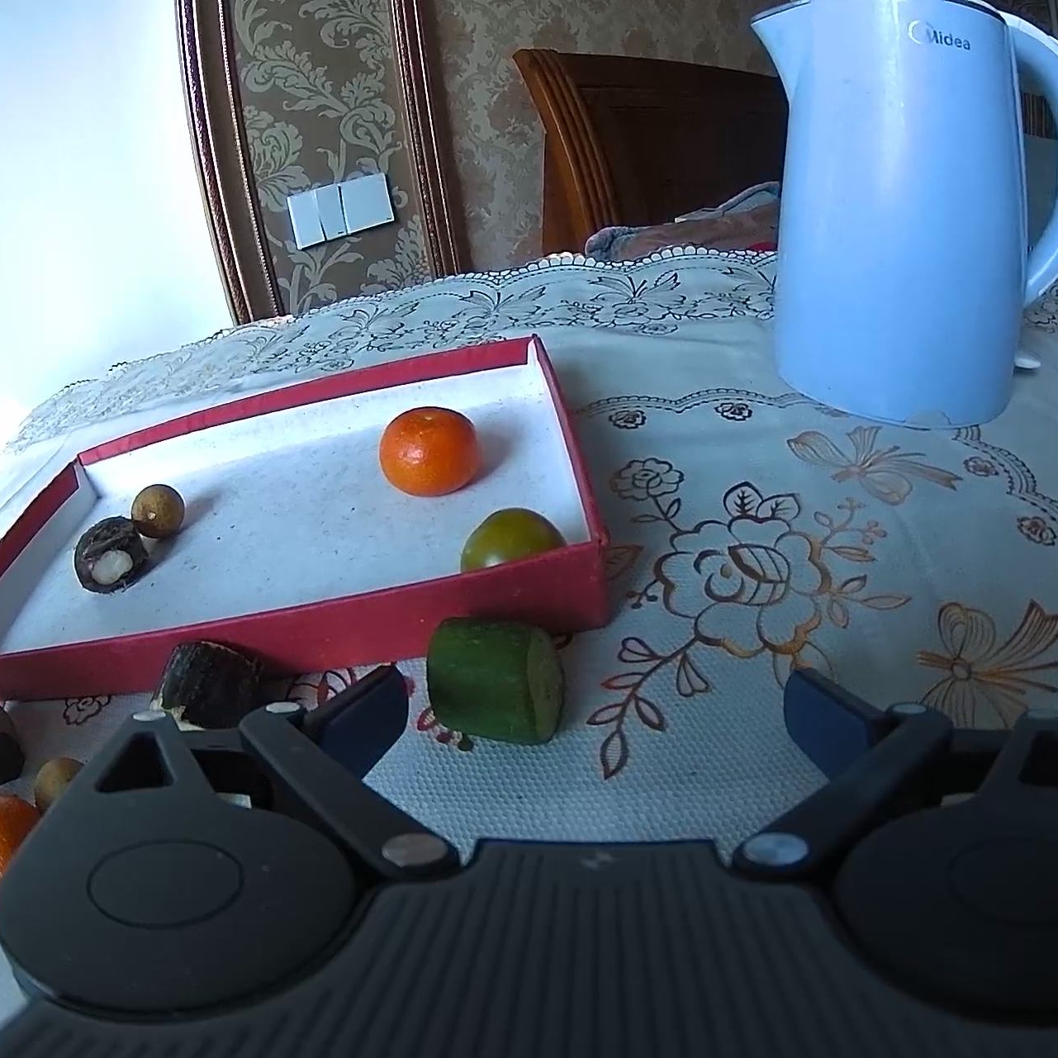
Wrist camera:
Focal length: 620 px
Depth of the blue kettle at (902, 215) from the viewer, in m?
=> 0.238 metres
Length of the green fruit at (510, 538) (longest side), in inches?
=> 1.1 inches
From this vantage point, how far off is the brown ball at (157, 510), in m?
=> 0.249 metres
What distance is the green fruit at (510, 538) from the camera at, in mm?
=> 185 millimetres
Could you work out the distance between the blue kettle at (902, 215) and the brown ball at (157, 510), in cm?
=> 38.6 centimetres
